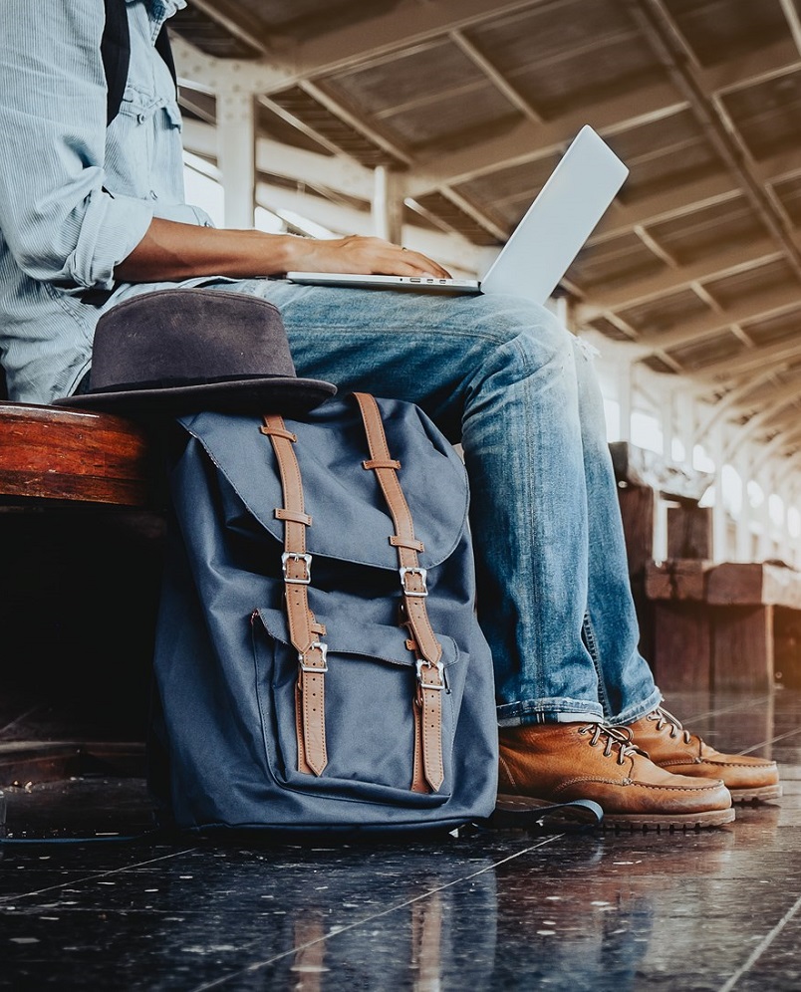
depth at the spot at pixel (611, 777)	2.11 m
the brown leather boot near (604, 777) distance from lens	2.11 m
the brown felt hat near (195, 359) to the brown leather boot near (604, 777) dist	0.62 m
the navy blue backpack distance to camera	1.95 m
the silver laptop camera distance	2.25 m
straight-line distance the silver laptop near (532, 233) to the navy blue backpack near (322, 626)	0.57 m
